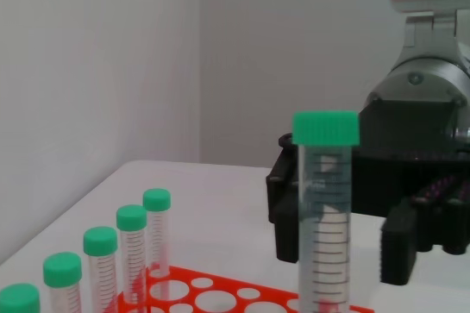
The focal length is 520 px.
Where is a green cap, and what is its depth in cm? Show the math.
Location: (62, 266)
Opposite edges: (43, 271), (80, 268)
Apparent size = sqrt((80 - 43)^2 + (271 - 268)^2) = 37 px
True size: about 1.9 cm
Distance = focal length * true size / apparent size = 520 * 1.9 / 37 = 26.7 cm
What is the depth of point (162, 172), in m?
0.746
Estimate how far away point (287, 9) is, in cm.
109.8
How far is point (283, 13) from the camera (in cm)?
110.2
